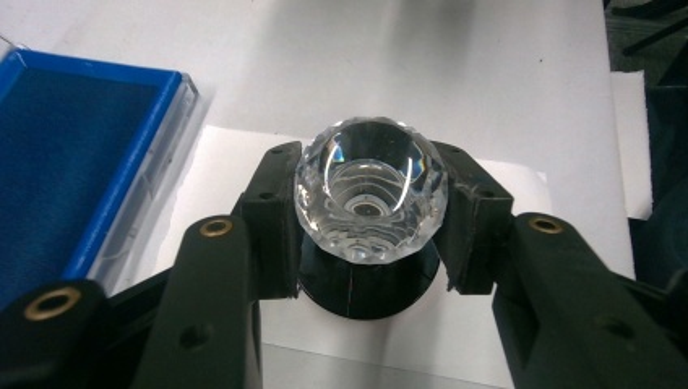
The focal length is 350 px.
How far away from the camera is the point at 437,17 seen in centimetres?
18.4

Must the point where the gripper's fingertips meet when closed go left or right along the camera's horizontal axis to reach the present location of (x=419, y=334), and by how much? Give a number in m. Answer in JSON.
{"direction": "right", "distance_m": 0.022}

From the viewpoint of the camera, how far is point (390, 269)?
0.109 metres

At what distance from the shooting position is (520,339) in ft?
0.222

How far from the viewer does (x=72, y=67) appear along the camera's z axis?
0.518ft

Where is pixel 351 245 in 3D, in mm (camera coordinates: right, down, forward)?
(2, 12, 83)

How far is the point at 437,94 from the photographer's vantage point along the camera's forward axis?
0.539 ft

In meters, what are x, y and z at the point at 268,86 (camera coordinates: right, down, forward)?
(-0.037, -0.052, 0.169)

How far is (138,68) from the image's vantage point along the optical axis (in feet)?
0.510

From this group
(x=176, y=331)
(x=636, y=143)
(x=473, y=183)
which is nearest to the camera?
(x=176, y=331)

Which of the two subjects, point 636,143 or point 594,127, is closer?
point 594,127

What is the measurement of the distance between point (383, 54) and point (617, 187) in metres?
0.119

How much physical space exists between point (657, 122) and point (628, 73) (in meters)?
0.036

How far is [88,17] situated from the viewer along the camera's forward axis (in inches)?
7.58

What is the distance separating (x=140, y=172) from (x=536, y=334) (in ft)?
0.466

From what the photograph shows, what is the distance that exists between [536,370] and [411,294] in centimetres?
5.5

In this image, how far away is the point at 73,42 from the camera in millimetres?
185

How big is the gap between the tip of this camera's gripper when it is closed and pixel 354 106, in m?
0.066

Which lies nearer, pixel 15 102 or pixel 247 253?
pixel 247 253

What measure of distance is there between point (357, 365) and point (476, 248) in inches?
2.63

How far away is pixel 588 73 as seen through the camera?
16.8 centimetres

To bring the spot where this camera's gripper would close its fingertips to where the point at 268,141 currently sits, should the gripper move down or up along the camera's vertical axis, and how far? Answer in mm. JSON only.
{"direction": "up", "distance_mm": 19}

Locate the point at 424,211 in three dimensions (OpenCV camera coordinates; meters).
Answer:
(0.019, 0.004, 0.085)

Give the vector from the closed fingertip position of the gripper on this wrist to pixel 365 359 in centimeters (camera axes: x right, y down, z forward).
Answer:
(0.3, 6.1, 1.3)

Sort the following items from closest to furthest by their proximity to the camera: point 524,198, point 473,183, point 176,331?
point 176,331 → point 473,183 → point 524,198

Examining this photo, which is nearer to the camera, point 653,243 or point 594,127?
point 594,127

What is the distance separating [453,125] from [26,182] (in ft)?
0.576
